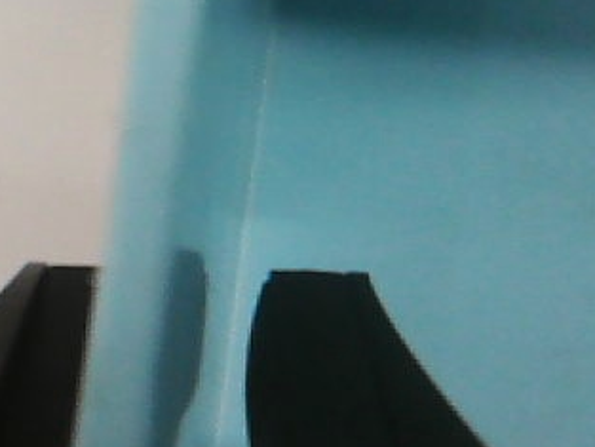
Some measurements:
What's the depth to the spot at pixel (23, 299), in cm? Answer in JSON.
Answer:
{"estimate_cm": 10.0}
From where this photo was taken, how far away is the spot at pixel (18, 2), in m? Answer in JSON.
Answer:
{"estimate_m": 0.231}
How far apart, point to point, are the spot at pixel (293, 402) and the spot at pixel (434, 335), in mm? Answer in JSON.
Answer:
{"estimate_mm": 129}
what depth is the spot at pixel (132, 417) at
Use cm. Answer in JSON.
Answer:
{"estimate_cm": 8.6}
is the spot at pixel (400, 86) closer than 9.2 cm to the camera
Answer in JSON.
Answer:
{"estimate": false}
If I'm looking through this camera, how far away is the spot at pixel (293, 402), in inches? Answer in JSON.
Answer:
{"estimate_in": 3.5}
